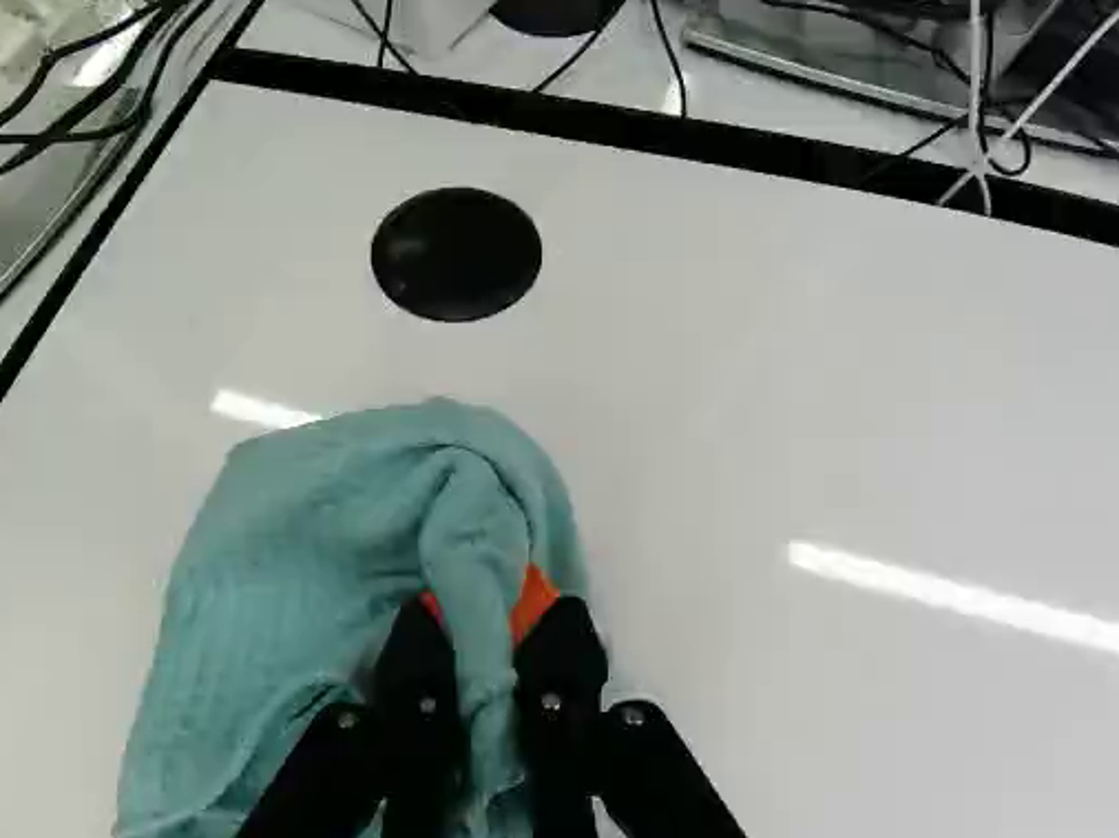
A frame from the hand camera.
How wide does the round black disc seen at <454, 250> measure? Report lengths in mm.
Around 88 millimetres

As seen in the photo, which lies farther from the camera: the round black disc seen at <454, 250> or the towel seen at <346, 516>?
The round black disc

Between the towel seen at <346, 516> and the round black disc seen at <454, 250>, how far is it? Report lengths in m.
Around 0.16 metres

